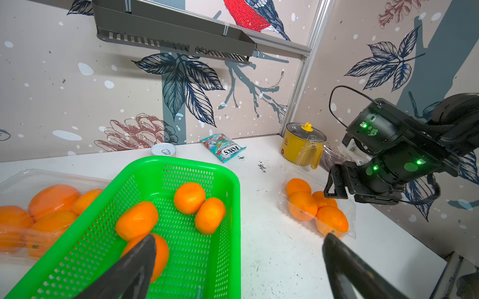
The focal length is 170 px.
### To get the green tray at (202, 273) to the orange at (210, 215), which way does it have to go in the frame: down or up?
Up.

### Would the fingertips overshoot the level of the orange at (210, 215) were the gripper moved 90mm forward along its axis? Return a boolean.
False

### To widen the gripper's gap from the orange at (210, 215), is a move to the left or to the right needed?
Right.

